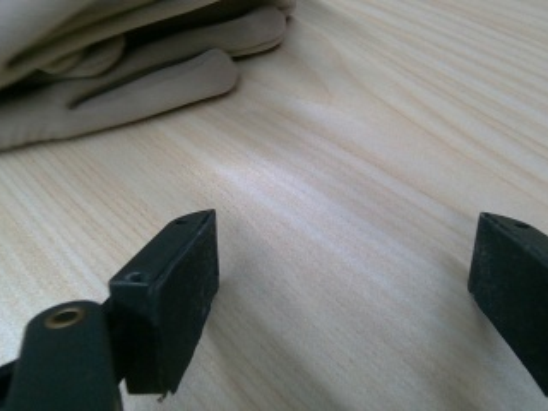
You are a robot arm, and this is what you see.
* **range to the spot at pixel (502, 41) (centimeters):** 15
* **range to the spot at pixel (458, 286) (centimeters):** 10
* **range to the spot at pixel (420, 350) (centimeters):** 10
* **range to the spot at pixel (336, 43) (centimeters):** 16
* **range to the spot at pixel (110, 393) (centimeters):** 5
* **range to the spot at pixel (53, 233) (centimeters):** 12
